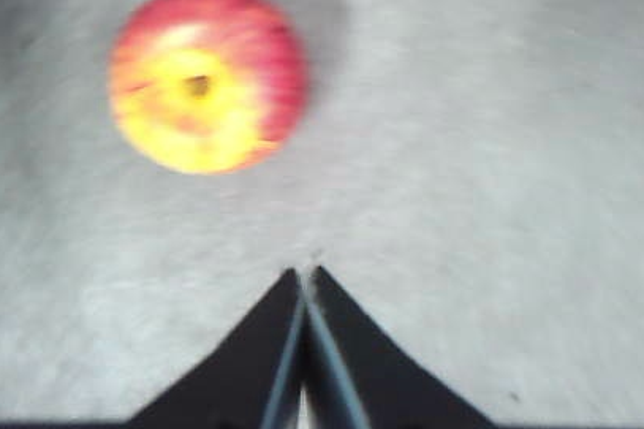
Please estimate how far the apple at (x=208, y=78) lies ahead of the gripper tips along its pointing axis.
13.6 cm
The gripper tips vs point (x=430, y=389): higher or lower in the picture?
Higher
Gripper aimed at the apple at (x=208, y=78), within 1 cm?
No
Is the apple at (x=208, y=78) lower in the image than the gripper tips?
No
